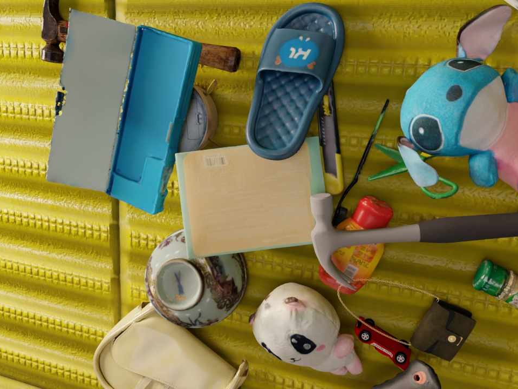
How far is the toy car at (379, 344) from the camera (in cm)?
69.7
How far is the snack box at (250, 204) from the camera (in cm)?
66.7
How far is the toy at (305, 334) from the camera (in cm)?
70.8
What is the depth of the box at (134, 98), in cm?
68.4
